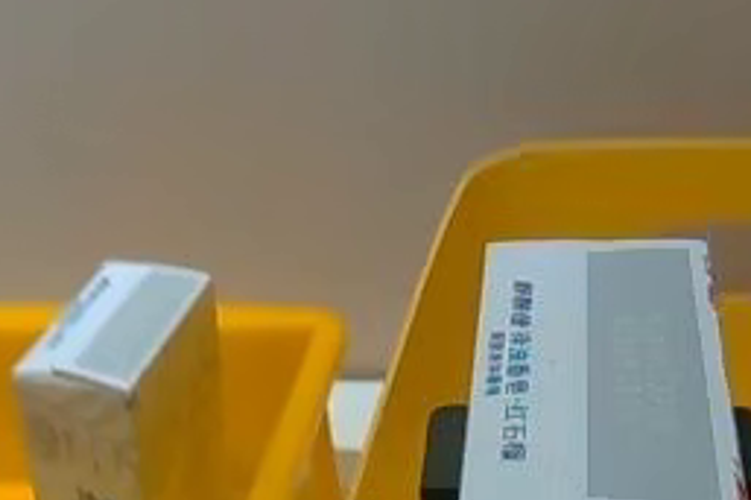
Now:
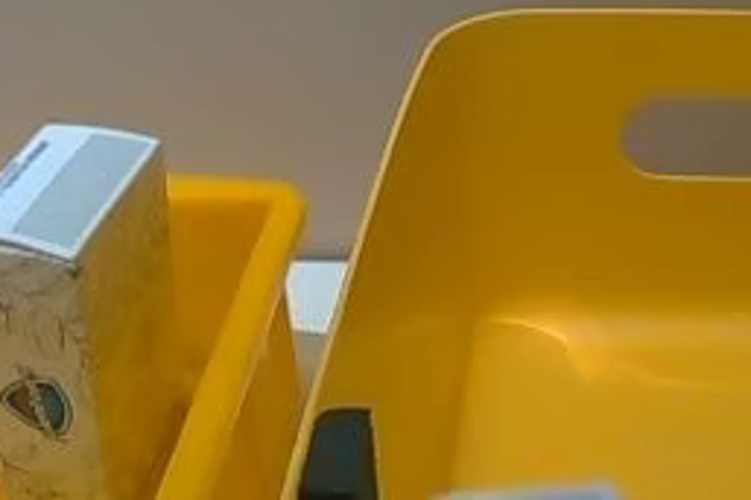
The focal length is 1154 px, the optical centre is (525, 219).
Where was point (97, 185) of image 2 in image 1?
[153, 321]
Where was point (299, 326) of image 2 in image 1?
[339, 444]
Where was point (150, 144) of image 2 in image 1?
[201, 280]
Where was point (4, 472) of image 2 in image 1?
out of view
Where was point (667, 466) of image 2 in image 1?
out of view
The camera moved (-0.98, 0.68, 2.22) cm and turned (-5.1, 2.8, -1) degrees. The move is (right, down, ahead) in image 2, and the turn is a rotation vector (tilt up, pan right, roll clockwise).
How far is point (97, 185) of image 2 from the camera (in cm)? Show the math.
Match in image 1: (153, 321)
Lens distortion: small
Without the rotation = (153, 321) rotated by (5.1, -2.8, 1) degrees = (90, 212)
Parallax in y = 212 - 185 = 27 px
Pixels from centre = 212 - 219 = -7 px
Depth = (focal length * move down - pixels from centre * move ahead) / parallax = (1154 * 0.68 - (-7) * 2.22) / 27 = (784.72 - (-15.54)) / 27 = 800.26 / 27 = 29.6 cm
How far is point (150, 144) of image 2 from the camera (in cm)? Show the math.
Match in image 1: (201, 280)
Lens distortion: small
Without the rotation = (201, 280) rotated by (5.1, -2.8, 1) degrees = (139, 171)
Parallax in y = 171 - 144 = 27 px
Pixels from centre = 171 - 219 = -48 px
Depth = (focal length * move down - pixels from centre * move ahead) / parallax = (1154 * 0.68 - (-48) * 2.22) / 27 = (784.72 - (-106.56)) / 27 = 891.28 / 27 = 33.0 cm
